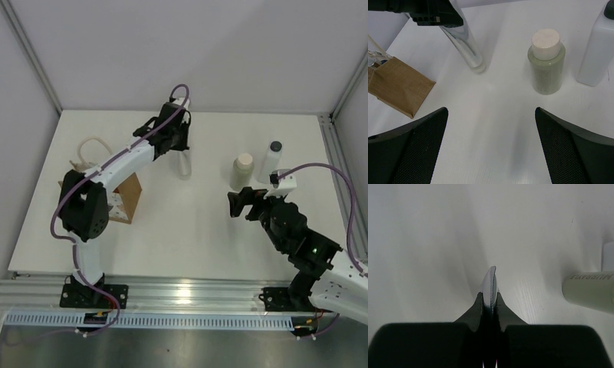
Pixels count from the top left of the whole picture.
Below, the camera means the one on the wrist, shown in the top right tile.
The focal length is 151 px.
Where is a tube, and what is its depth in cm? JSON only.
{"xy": [466, 47], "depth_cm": 37.9}
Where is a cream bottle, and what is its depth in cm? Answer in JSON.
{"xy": [546, 63], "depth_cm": 27.0}
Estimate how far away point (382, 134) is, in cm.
8.3
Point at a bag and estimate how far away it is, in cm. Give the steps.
Location: (400, 87)
Edges: (385, 102), (408, 65)
Apparent size = √((408 − 385)² + (102 − 65)²) = 44 px
Actual size ≈ 11.9 cm
Distance from the camera = focal length × actual size ÷ apparent size = 151 × 11.9 ÷ 44 = 40.8 cm
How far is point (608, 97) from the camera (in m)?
0.318
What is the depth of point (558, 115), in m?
0.333
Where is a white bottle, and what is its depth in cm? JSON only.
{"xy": [597, 50], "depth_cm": 24.9}
